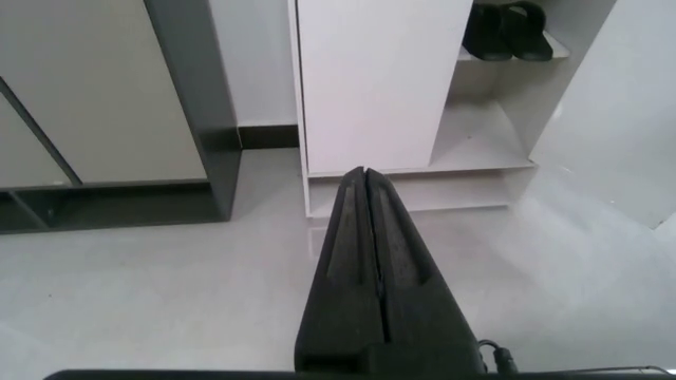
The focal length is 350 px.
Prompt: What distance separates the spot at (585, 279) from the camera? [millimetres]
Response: 672mm

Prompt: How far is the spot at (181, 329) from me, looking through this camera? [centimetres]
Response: 58.4cm

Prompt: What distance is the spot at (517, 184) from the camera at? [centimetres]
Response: 73.5cm

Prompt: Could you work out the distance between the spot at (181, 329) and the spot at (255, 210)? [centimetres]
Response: 27.6cm

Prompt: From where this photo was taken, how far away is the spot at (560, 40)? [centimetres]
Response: 59.9cm

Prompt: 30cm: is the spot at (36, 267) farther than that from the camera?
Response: yes

